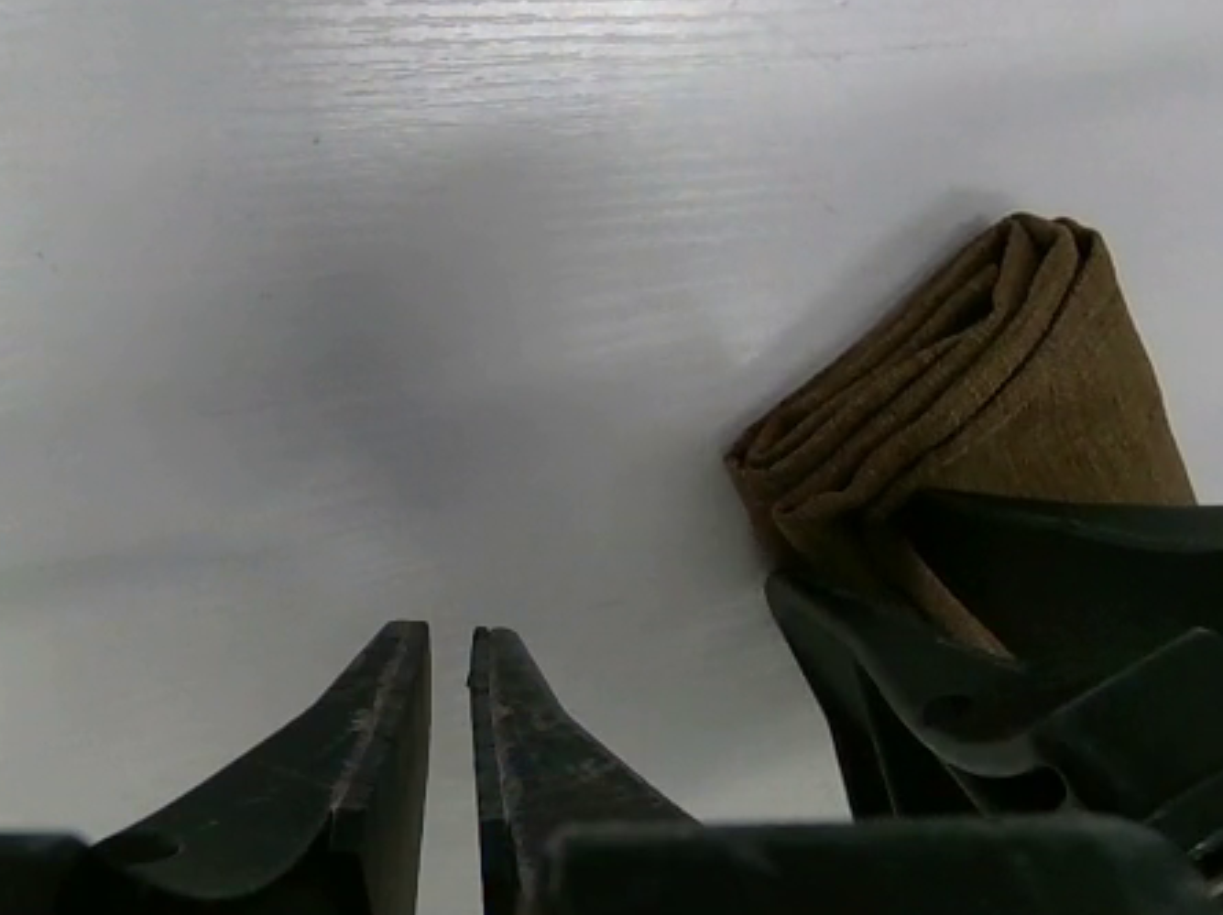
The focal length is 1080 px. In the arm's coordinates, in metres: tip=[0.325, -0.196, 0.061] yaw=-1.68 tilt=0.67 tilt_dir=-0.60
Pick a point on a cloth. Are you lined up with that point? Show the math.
Cloth: at (1007, 380)
Going straight down, the gripper lands at: (362, 537)
Offset right in the image ≈ 0.123 m
Offset up in the image ≈ 0.024 m
Image right, in the arm's axes = (cos(yaw), sin(yaw)) = (cos(-1.68), sin(-1.68)) = (-0.109, -0.994)
Image up, in the arm's axes = (-sin(yaw), cos(yaw)) = (0.994, -0.109)
Move = offset right · image right + offset up · image up = 0.123 · (-0.109, -0.994) + 0.024 · (0.994, -0.109) = (0.010, -0.125) m
Goal = tip + move = (0.325, -0.196) + (0.010, -0.125) = (0.335, -0.321) m
Length of the move = √(0.010² + (-0.125)²) = 0.125 m
Lined up (within 0.02 m)? 0.125 ≥ 0.02, so no
